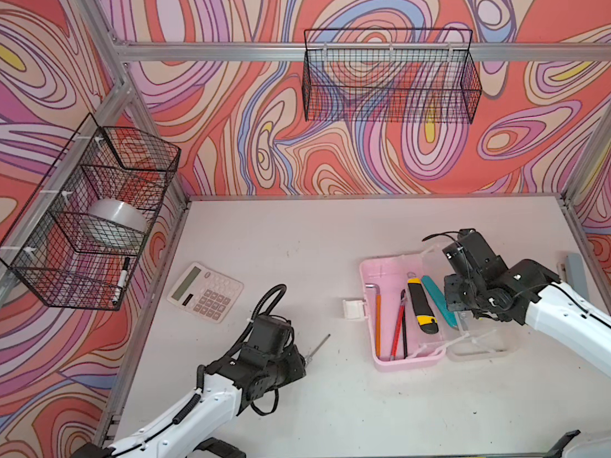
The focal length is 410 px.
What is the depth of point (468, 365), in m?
0.906
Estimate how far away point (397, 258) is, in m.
0.992
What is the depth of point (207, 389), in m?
0.567
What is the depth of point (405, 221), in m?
1.289
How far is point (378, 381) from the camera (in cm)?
88.3
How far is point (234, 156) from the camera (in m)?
1.165
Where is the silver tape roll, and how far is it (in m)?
(109, 213), 0.749 m
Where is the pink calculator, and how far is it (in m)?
(202, 290), 0.999 m
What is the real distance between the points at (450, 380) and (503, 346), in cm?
15.0
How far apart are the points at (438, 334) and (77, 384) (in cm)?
73.7
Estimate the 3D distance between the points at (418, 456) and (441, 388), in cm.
14.4
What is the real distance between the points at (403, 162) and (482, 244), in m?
0.619
